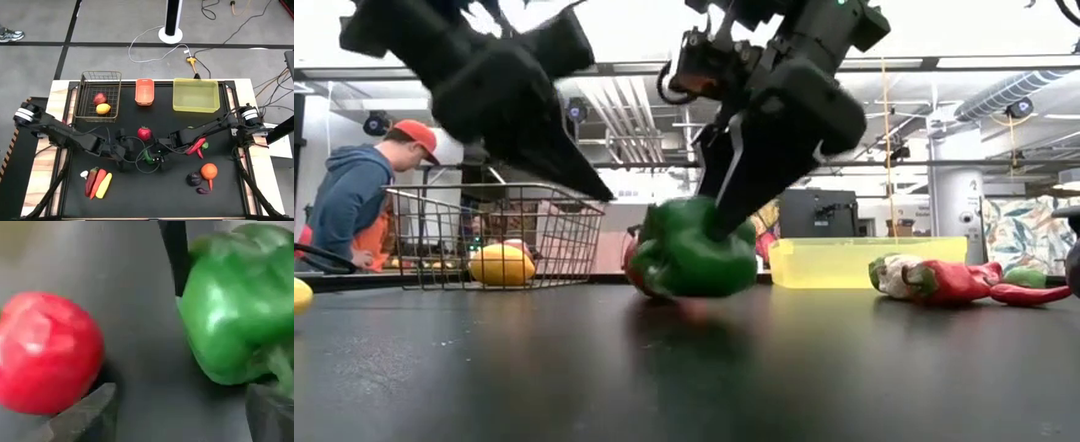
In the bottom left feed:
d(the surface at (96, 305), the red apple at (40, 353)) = 9.2cm
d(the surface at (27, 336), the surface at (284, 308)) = 12.0cm
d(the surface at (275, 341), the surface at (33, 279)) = 20.6cm
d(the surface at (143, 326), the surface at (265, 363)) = 9.7cm
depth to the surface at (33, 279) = 26.8cm
